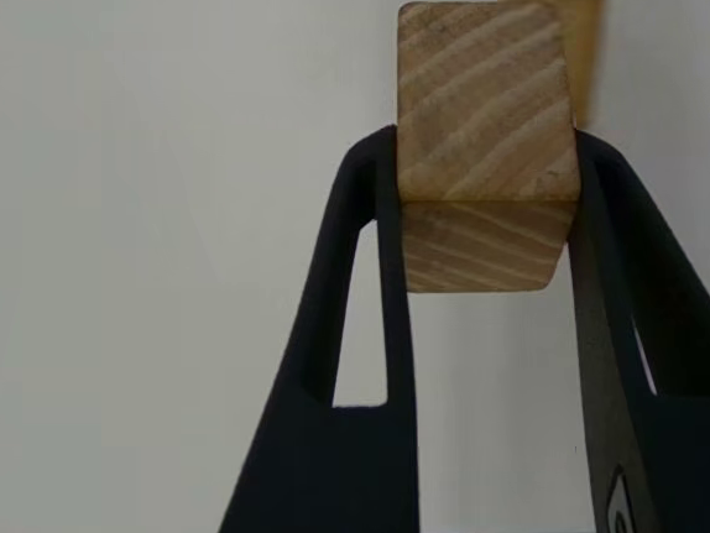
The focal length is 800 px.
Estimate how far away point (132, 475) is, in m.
0.355
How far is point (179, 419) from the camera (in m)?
0.350
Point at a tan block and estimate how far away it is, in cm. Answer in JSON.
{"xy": [486, 144], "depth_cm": 11.5}
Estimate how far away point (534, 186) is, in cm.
11.2
